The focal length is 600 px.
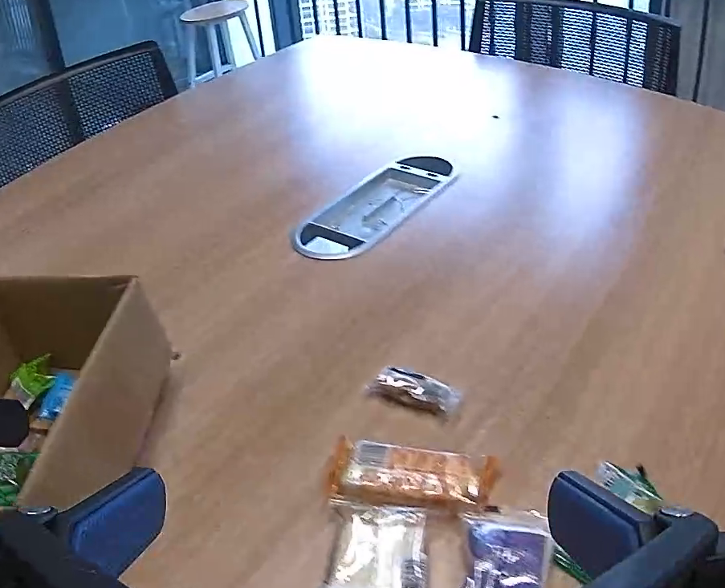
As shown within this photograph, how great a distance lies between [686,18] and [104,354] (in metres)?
1.810

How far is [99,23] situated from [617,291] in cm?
235.0

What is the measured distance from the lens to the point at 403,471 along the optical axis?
1.180 ft

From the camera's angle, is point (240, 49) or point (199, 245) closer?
point (199, 245)

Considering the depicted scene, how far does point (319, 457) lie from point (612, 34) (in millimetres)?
1075

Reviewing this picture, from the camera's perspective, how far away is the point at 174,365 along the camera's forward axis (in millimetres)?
488

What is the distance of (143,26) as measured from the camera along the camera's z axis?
7.551 ft

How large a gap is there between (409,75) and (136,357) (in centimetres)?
80.7

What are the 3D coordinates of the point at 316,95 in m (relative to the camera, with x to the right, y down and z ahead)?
(-0.077, -0.339, 0.981)

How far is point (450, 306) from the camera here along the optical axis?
1.708 feet

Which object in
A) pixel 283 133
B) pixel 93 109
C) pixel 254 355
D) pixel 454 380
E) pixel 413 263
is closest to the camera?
pixel 454 380

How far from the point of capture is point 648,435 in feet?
1.285

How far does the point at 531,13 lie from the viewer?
1145 millimetres

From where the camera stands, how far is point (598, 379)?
0.440 meters

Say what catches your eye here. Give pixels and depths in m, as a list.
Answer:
- desk (579, 298): 0.517 m
- orange packet (410, 472): 0.358 m
- pale packet (378, 575): 0.307 m
- purple packet (507, 567): 0.296 m

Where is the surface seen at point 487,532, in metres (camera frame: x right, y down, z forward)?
(0.072, 0.134, 0.317)

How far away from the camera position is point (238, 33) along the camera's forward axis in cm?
238.7

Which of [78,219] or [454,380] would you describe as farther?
[78,219]
